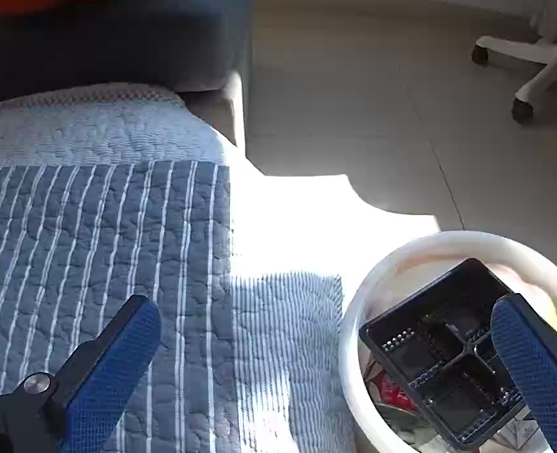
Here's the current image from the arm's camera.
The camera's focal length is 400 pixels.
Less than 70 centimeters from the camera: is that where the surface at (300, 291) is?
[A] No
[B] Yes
B
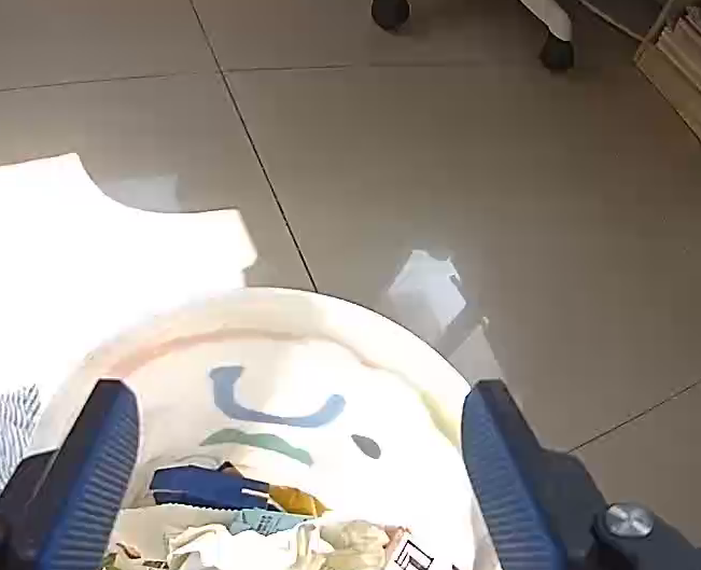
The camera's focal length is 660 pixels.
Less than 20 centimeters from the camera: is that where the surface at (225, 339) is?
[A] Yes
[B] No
B
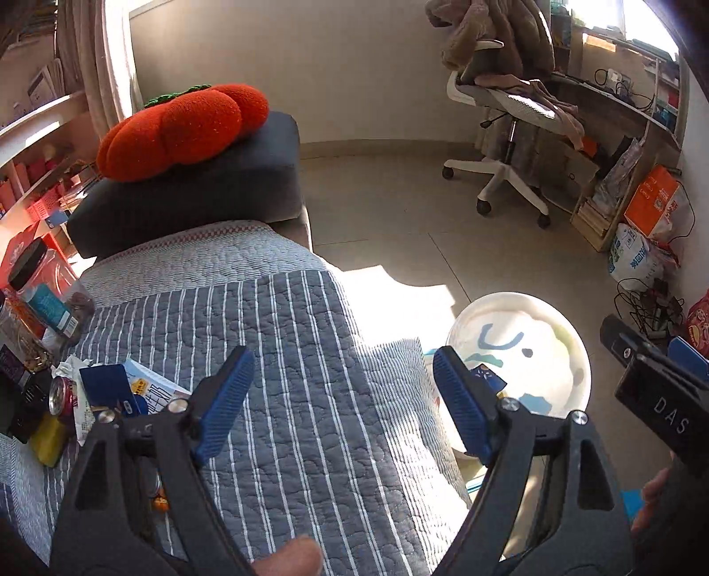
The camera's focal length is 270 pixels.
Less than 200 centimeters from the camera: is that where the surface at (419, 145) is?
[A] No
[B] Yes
B
